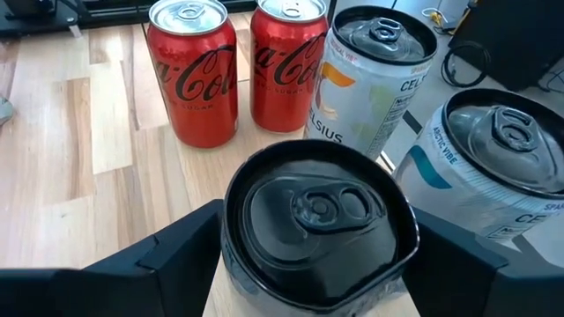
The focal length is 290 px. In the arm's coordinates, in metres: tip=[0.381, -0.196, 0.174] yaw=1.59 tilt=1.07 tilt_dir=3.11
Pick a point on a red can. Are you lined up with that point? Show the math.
Red can: at (288, 22)
Where the gripper would land if lowered straight down: (307, 208)
Error right in the picture ≈ -0.005 m
Error up in the picture ≈ 0.160 m
Picture right, in the arm's axes = (cos(yaw), sin(yaw)) = (cos(1.59), sin(1.59)) = (-0.019, 1.000)
Picture up, in the arm's axes = (-sin(yaw), cos(yaw)) = (-1.000, -0.019)
Move = error right × picture right + error up × picture up = -0.005 × (-0.019, 1.000) + 0.160 × (-1.000, -0.019) = (-0.160, -0.008) m
Target = tip + move = (0.381, -0.196) + (-0.160, -0.008) = (0.221, -0.204) m
Distance to move = √((-0.160)² + (-0.008)²) = 0.160 m
Lined up (within 0.02 m)? 0.160 ≥ 0.02, so no
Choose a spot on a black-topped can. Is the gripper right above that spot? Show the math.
Black-topped can: at (320, 237)
Where the gripper would land if lowered straight down: (307, 208)
Error right in the picture ≈ 0.000 m
Error up in the picture ≈ -0.020 m
Picture right, in the arm's axes = (cos(yaw), sin(yaw)) = (cos(1.59), sin(1.59)) = (-0.019, 1.000)
Picture up, in the arm's axes = (-sin(yaw), cos(yaw)) = (-1.000, -0.019)
Move = error right × picture right + error up × picture up = 0.000 × (-0.019, 1.000) + (-0.020) × (-1.000, -0.019) = (0.020, 0.000) m
Target = tip + move = (0.381, -0.196) + (0.020, 0.000) = (0.401, -0.196) m
Distance to move = √(0.020² + 0.000²) = 0.02000 m
Lined up (within 0.02 m)? 0.02000 ≥ 0.02, so no
